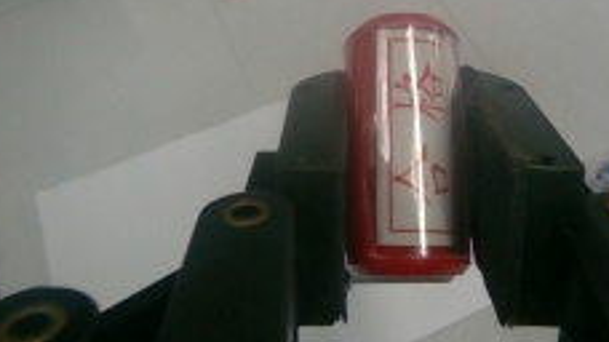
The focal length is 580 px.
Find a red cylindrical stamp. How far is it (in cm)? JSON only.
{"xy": [410, 241], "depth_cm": 8.5}
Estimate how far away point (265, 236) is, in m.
0.07
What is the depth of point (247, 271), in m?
0.06
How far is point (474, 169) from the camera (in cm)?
8.8
